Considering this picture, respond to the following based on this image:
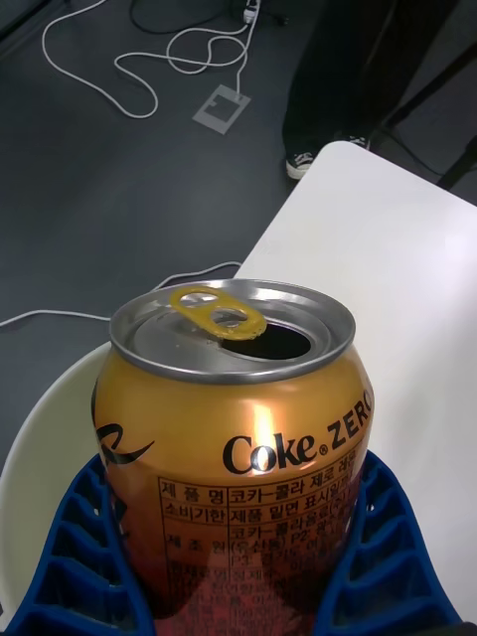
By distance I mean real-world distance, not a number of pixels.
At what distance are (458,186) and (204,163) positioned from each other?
3.363ft

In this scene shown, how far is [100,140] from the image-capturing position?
5.055ft

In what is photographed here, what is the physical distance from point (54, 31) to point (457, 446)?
2.221 m

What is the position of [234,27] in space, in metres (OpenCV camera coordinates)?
(-0.014, -1.375, 1.815)

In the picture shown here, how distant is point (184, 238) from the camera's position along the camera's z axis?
4.620 feet

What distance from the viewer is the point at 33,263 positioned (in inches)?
52.58

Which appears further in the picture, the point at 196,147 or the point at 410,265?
the point at 196,147

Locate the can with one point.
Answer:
[235, 438]

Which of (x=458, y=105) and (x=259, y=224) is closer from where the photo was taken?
(x=259, y=224)

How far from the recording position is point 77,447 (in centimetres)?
28.2

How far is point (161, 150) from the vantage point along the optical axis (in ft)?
5.051

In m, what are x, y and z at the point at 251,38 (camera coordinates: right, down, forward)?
(0.069, -1.310, 1.796)

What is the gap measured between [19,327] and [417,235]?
3.912ft

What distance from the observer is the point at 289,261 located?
53.8 cm

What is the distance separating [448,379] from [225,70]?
1.727 meters

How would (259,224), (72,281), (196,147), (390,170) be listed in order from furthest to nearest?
(196,147), (259,224), (72,281), (390,170)

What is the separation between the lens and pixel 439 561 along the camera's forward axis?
42.6cm

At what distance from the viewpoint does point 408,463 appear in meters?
0.459
